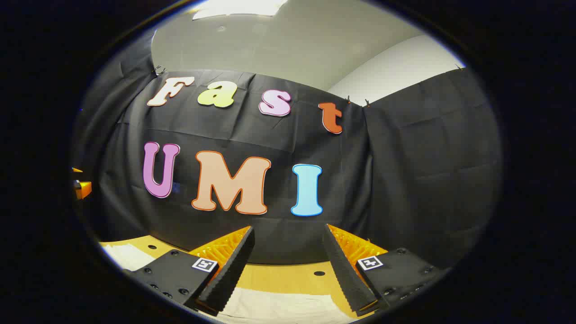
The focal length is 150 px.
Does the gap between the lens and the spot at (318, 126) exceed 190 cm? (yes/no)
no

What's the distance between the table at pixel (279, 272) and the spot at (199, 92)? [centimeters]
Approximately 117.2 cm.

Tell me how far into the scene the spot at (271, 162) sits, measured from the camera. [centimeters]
Estimated at 65.9 cm.

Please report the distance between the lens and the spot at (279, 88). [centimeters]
Depth: 76.3 cm.

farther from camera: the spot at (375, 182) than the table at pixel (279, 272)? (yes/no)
yes

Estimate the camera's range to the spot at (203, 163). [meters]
Maybe 0.570 m.

